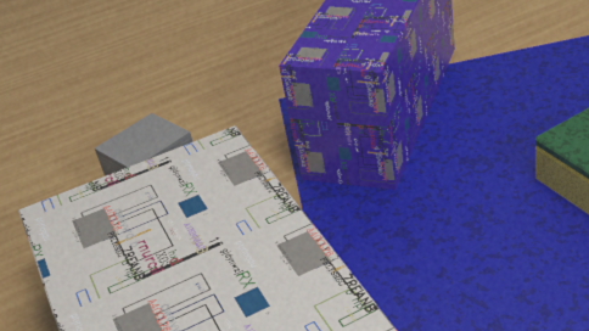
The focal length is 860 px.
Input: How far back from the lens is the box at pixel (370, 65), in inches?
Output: It's roughly 19.4 inches from the lens.
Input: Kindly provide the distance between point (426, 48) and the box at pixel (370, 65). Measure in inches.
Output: I get 3.9 inches.
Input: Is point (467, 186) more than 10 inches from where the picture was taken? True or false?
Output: true
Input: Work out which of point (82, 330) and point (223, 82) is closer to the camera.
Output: That would be point (82, 330).
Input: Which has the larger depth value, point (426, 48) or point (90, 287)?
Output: Point (426, 48).
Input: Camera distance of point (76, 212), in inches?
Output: Roughly 18.5 inches.
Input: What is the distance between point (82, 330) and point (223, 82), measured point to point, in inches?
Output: That's roughly 12.5 inches.
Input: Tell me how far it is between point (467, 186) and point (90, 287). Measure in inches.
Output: Estimated: 9.3 inches.
